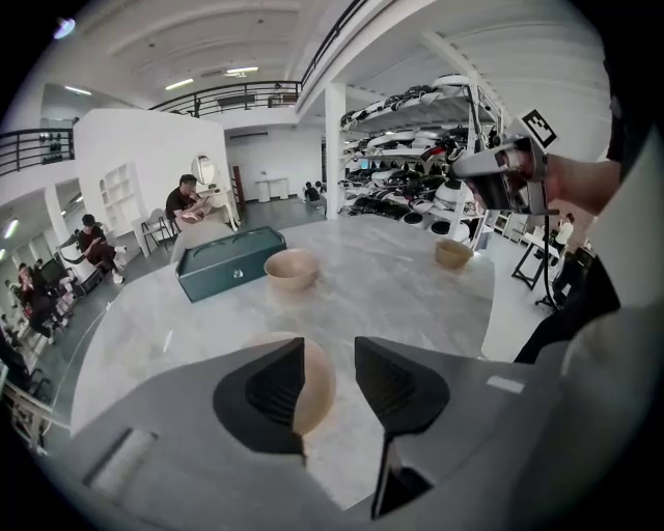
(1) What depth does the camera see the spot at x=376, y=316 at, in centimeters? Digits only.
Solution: 25.5
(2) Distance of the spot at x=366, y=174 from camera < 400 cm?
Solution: yes
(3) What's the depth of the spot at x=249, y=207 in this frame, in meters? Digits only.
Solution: 4.518
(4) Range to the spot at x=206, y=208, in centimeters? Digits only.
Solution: 190.4
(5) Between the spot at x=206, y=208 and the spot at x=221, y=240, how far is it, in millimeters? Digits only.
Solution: 2293
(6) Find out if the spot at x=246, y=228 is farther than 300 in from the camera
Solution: no
